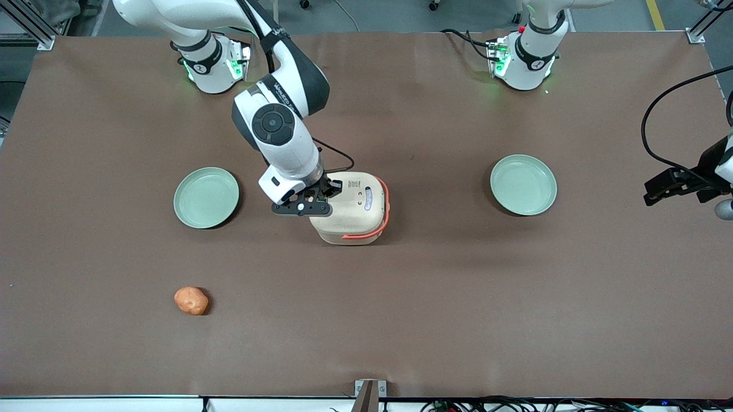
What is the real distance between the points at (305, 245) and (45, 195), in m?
0.832
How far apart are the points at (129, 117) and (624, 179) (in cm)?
160.2
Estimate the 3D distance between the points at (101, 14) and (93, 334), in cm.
245.7
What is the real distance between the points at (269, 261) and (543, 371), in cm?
79.0
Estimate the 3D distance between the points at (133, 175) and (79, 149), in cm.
21.3
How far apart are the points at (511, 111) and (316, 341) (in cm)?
94.0
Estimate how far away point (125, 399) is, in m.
0.968
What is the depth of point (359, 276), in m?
1.065
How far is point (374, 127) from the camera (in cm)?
123.2
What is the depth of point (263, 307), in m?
1.040
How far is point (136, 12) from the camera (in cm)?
94.3
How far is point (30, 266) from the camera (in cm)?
108.8
